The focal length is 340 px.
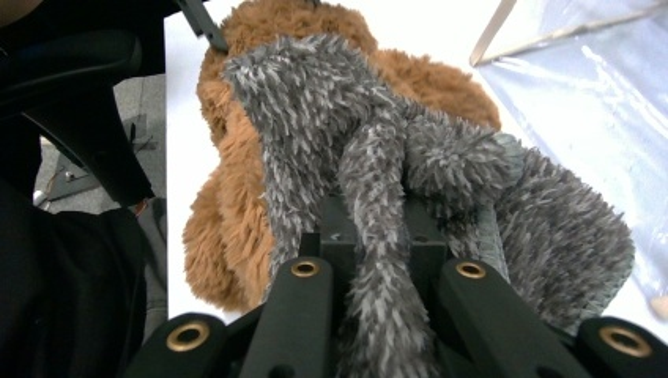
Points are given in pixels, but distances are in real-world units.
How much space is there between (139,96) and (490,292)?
178.2 centimetres

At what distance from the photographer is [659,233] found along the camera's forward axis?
0.690 feet

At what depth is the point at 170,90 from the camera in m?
0.376

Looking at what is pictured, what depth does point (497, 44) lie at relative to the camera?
336mm

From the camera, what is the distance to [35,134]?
110.2cm

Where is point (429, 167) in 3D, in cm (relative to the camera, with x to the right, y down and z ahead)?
(2.6, -0.6, 9.3)

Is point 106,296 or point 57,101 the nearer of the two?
point 106,296

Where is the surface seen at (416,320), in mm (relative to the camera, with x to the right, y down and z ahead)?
(16, 25, 66)

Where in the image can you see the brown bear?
(229, 205)

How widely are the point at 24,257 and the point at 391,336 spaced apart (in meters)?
0.343

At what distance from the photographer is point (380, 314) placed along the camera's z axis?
2.60 inches

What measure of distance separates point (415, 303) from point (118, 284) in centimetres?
35.5

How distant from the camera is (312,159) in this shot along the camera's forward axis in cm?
10.6

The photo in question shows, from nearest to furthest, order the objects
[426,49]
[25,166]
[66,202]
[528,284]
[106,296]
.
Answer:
[528,284] < [106,296] < [426,49] < [25,166] < [66,202]

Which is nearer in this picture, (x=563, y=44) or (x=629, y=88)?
(x=629, y=88)

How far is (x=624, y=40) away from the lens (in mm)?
315

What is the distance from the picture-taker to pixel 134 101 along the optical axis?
1521 millimetres

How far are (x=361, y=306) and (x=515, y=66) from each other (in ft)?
1.076
